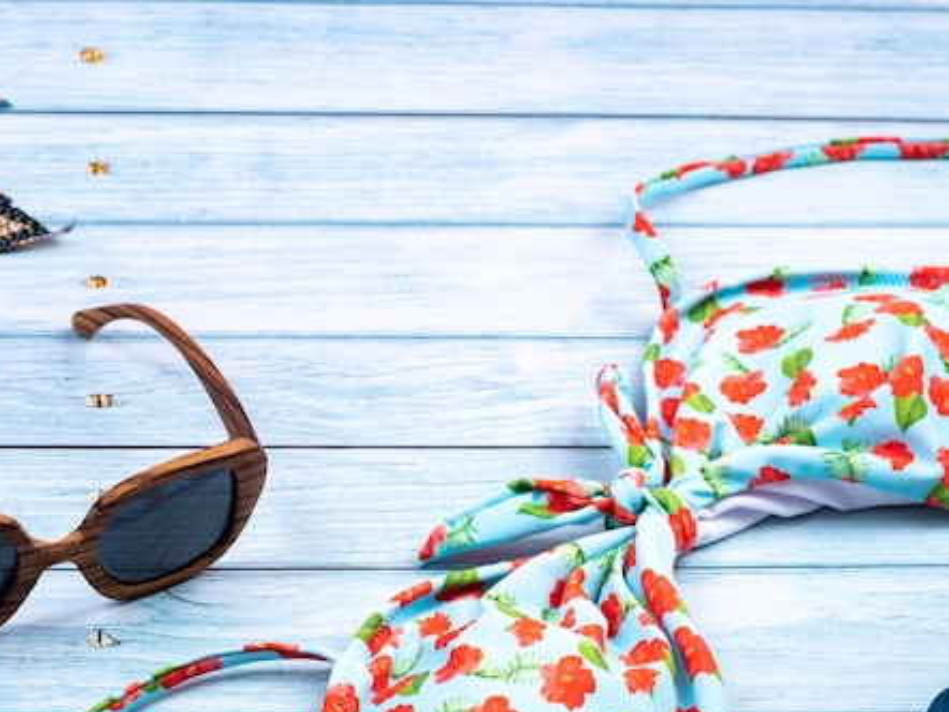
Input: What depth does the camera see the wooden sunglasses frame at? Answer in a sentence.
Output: The depth of the wooden sunglasses frame is 79.3cm.
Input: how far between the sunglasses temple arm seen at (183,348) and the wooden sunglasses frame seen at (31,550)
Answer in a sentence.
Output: The distance of the sunglasses temple arm seen at (183,348) from the wooden sunglasses frame seen at (31,550) is about 10.4cm.
